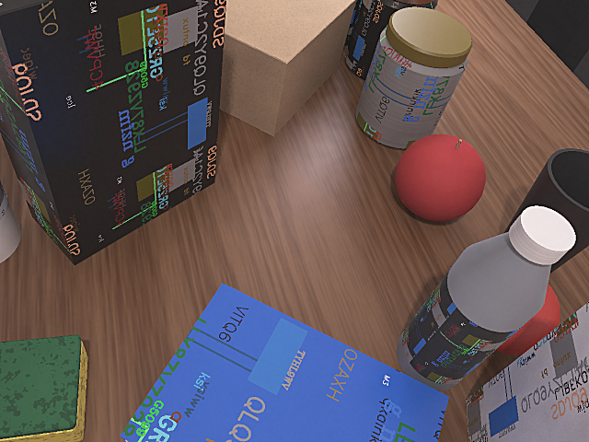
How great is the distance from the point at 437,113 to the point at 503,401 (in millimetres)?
292

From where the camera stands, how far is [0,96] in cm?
29.9

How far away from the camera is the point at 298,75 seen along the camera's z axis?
1.649 ft

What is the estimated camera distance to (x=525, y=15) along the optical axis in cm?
230.4

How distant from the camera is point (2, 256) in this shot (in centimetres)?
38.7

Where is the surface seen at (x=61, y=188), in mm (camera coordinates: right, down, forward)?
(-153, -21, 334)

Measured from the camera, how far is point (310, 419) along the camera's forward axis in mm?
339

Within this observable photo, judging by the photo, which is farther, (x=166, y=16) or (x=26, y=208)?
(x=26, y=208)

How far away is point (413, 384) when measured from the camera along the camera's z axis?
36.7 centimetres

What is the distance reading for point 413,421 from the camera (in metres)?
0.350

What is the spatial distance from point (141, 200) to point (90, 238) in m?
0.048

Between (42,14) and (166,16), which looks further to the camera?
(166,16)

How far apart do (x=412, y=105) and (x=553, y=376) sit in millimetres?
292

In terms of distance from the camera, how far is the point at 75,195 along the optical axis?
13.74 inches

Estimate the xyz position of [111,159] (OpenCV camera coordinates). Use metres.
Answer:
(-0.126, -0.042, 0.352)

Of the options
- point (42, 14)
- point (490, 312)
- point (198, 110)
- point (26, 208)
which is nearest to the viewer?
point (42, 14)

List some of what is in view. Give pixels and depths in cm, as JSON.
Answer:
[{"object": "book", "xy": [279, 386], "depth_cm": 35.0}, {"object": "bottle", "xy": [484, 299], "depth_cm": 29.3}]

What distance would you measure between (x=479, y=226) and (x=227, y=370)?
11.29 inches
